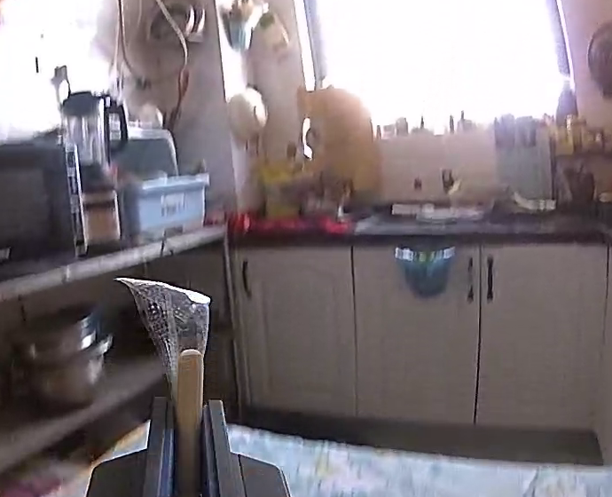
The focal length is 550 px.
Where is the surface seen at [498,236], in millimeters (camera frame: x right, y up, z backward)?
(585, 41, -1578)

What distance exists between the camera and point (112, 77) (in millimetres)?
1862

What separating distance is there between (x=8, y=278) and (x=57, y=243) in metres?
0.151

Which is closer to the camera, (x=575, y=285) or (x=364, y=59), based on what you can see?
(x=575, y=285)

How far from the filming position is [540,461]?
4.753ft

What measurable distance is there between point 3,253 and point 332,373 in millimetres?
1179

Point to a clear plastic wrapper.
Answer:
[175,316]

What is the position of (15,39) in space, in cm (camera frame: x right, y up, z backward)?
(-86.7, 67.5, -143.3)

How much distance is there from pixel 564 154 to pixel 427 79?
0.651 m

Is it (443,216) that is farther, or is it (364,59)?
(364,59)

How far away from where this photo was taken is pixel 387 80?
2.251 metres

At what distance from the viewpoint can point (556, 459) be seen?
1.448 metres

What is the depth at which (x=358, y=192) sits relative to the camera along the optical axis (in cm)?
222.5

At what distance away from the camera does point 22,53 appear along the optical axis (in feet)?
4.787

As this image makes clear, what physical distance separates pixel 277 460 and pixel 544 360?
1.188m

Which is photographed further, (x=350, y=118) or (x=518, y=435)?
(x=350, y=118)

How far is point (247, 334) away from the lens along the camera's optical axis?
1.918 metres

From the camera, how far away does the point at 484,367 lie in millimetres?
1646
